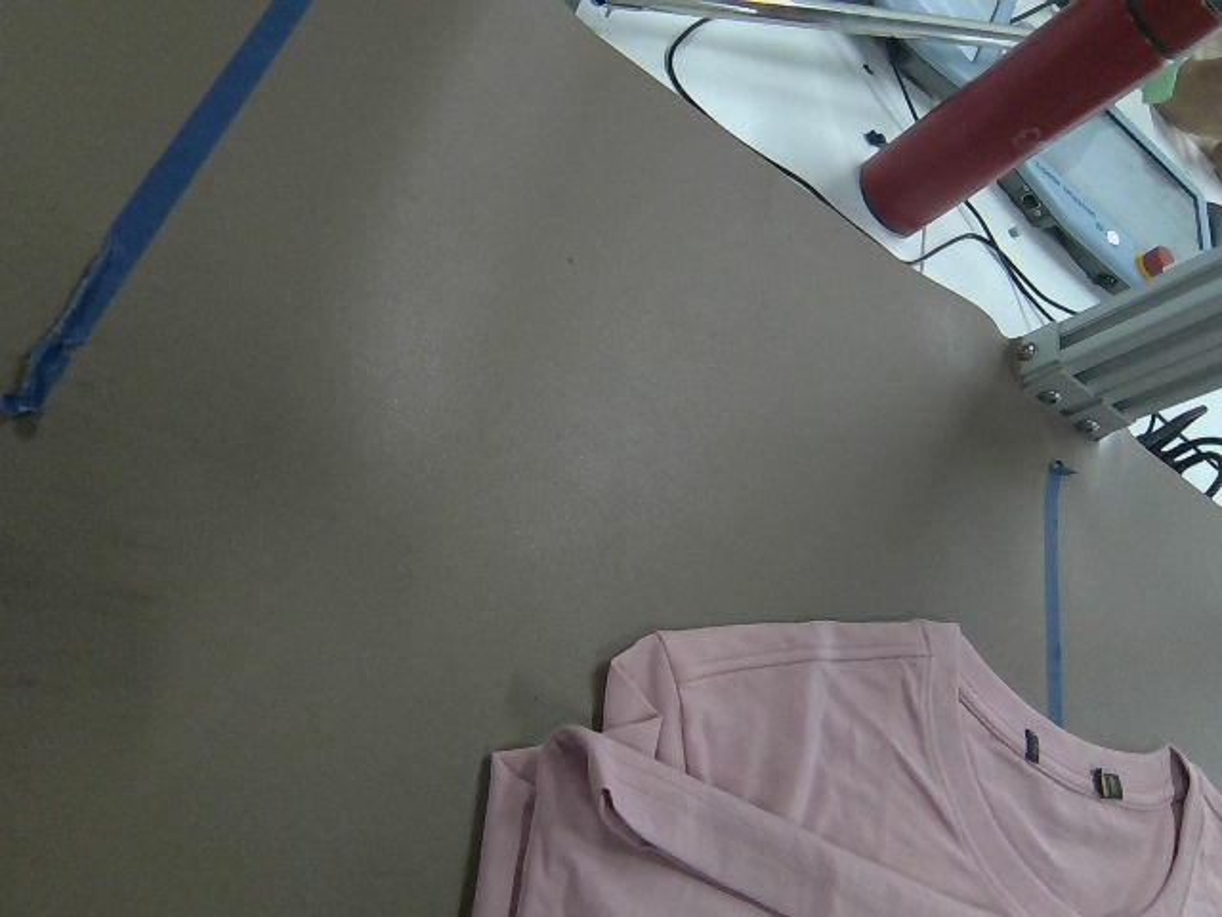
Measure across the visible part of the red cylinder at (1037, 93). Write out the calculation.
Physical size ≈ 6.0 cm
Edges: (1010, 52), (1064, 133)
Size in the image = √((1064 - 1010)² + (133 - 52)²) = 97 px
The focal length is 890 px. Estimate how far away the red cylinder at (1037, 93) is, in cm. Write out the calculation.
Distance = focal length · physical size / size in the image = 890 · 6.0 / 97 = 55.1 cm
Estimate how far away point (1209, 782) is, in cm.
43.6
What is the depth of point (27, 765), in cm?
19.2
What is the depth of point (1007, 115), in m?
0.551
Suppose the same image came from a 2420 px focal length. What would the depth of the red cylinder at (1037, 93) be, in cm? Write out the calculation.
Distance = focal length · physical size / size in the image = 2420 · 6.0 / 97 = 149.7 cm
